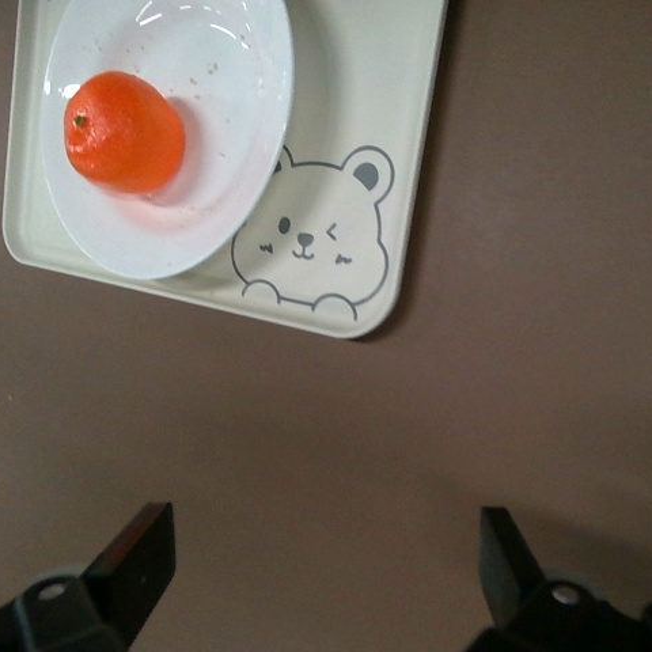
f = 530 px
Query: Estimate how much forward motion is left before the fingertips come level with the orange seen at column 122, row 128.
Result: 6.8 inches
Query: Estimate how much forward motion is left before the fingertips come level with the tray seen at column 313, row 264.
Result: 6.7 inches
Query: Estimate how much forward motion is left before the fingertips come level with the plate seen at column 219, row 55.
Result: 8.3 inches
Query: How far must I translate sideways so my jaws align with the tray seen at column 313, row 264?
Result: 0.8 inches left
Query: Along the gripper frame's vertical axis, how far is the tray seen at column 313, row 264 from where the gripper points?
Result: 3.1 inches up
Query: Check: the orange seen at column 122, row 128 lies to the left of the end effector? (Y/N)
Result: Y
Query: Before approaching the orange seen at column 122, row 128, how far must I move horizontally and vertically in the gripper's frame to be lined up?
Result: 5.3 inches left; 6.4 inches up
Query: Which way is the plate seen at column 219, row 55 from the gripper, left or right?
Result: Left
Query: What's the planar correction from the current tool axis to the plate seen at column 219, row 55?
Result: 3.3 inches left; 8.6 inches up
